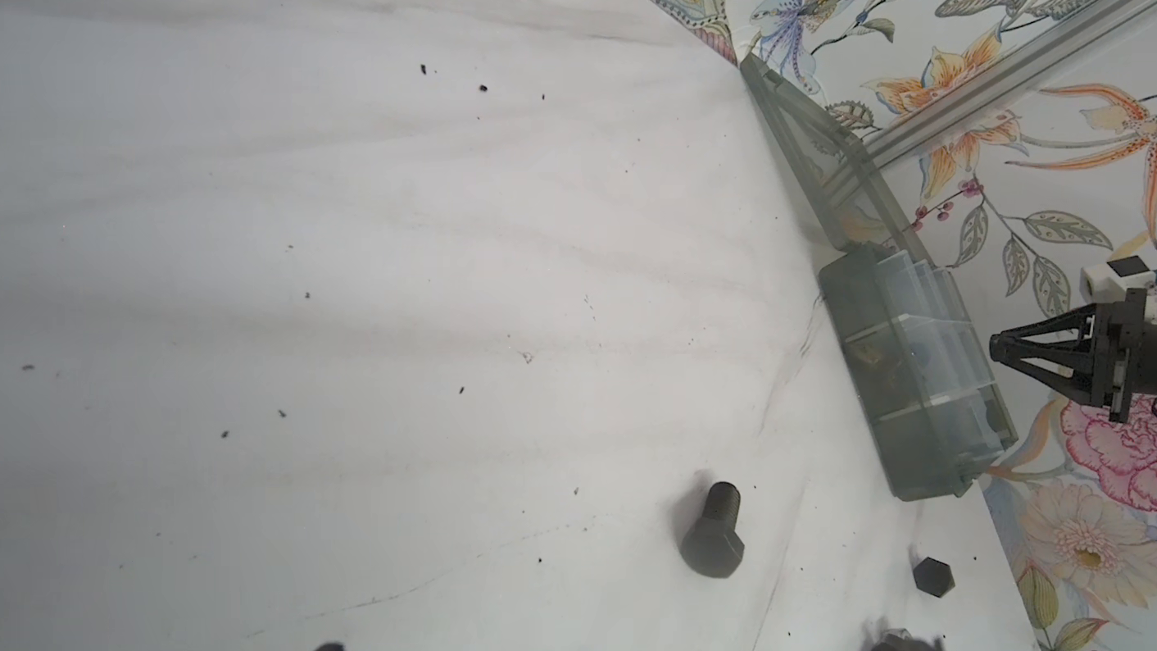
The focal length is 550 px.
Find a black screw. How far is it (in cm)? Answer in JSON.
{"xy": [712, 548], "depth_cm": 23.6}
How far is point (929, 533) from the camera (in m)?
0.47
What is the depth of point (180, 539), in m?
0.13
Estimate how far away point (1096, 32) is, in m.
0.62
